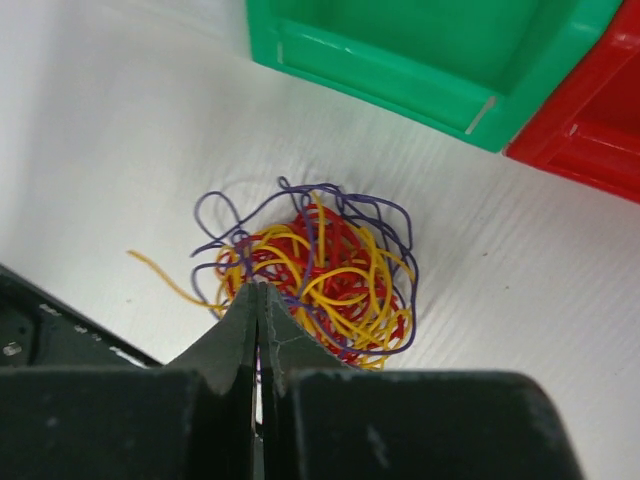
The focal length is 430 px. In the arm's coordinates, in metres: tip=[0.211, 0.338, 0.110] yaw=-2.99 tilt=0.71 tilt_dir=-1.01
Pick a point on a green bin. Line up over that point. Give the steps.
Green bin: pixel (459, 62)
Going straight down, the gripper lands at: (309, 237)
Error right in the image ≈ 0.065 m
Error up in the image ≈ 0.084 m
Image right, in the arm's axes = (cos(yaw), sin(yaw)) = (cos(-2.99), sin(-2.99)) = (-0.989, -0.151)
Image up, in the arm's axes = (-sin(yaw), cos(yaw)) = (0.151, -0.989)
Move = error right × image right + error up × image up = 0.065 × (-0.989, -0.151) + 0.084 × (0.151, -0.989) = (-0.052, -0.093) m
Target = tip + move = (0.211, 0.338) + (-0.052, -0.093) = (0.159, 0.245) m
Distance to move = √((-0.052)² + (-0.093)²) = 0.107 m
Lined up before moving (within 0.02 m)? 0.107 ≥ 0.02, so no
